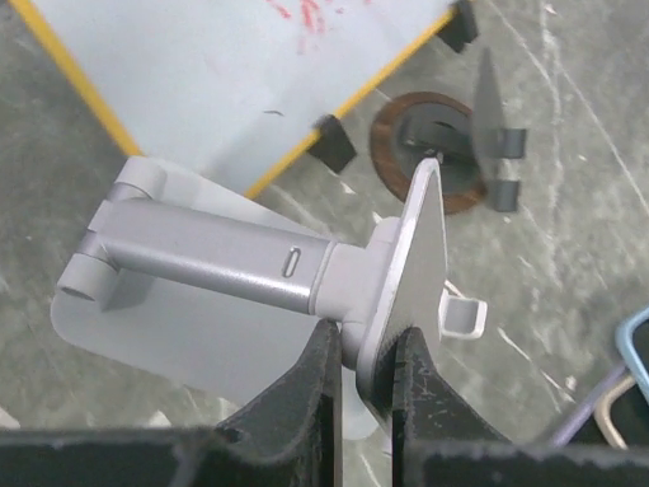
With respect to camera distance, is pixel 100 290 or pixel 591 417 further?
pixel 591 417

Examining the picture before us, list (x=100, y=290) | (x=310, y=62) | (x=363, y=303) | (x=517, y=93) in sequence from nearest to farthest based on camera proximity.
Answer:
(x=363, y=303) → (x=100, y=290) → (x=310, y=62) → (x=517, y=93)

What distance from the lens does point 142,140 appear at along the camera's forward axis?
275 millimetres

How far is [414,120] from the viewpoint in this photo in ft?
1.25

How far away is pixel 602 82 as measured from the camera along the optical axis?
442 mm

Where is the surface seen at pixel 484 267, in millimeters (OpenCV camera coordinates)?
(110, 17, 367)

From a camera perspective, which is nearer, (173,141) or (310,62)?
(173,141)

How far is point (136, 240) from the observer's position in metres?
0.16

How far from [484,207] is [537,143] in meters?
0.08

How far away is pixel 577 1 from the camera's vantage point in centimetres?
46.6

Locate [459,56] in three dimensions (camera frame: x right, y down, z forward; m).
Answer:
(0.105, -0.144, 0.421)

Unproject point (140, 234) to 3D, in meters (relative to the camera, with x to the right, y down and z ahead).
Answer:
(-0.050, -0.002, 0.159)

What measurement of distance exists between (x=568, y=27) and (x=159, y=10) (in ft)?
1.16

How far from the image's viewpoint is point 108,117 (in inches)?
10.26

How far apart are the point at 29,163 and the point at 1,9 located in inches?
4.06

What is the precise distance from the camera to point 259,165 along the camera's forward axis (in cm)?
32.7

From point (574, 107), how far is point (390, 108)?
0.16 metres

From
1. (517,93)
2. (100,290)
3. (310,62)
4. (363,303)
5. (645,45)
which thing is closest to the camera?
(363,303)

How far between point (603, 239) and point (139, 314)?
1.132ft

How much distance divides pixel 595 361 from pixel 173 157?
30.0cm

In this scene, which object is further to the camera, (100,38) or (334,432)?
(100,38)

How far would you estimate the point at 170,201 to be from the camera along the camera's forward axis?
177 millimetres

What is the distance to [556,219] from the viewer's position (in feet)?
1.28
